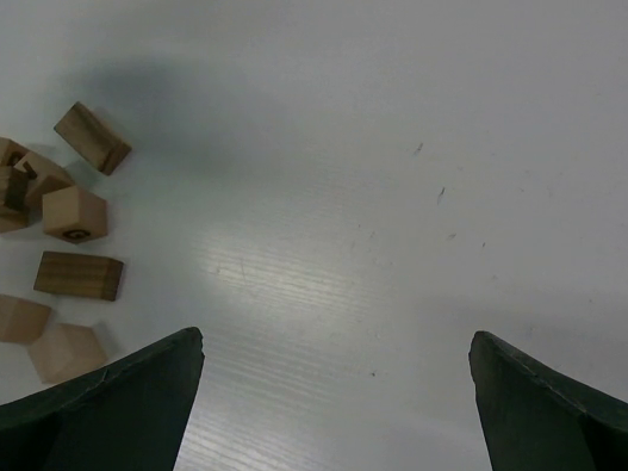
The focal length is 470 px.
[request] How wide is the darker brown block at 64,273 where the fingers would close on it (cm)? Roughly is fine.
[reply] around 3 centimetres
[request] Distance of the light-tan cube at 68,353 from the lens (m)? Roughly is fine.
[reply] around 0.30 metres
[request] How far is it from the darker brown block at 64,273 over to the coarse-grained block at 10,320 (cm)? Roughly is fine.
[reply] around 5 centimetres
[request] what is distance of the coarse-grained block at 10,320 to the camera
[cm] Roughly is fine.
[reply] around 32 centimetres
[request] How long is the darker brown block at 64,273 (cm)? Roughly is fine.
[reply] around 6 centimetres
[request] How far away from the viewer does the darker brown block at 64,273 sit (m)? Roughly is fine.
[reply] around 0.33 metres
